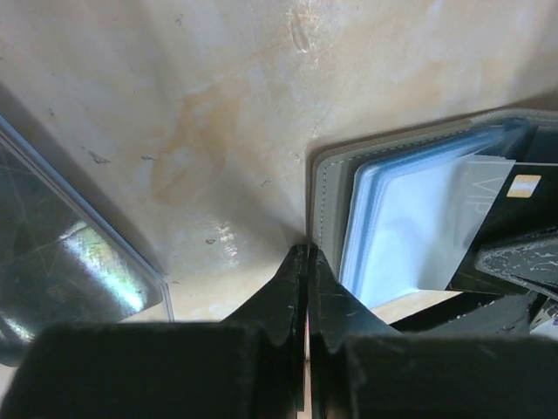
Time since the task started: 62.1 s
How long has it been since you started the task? 62.1 seconds.
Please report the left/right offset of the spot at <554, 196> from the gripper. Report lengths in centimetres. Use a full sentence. The sideways correction needed to align the end effector with the spot at <554, 196> is 9.7 centimetres to the right.
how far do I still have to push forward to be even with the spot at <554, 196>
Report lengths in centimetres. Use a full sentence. Along the tool axis, the spot at <554, 196> sits beyond the tool tip by 1.7 centimetres.
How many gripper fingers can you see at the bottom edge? Two fingers.
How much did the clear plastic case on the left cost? I can't tell what the clear case cost from this photo.
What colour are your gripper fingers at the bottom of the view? Your gripper fingers are black.
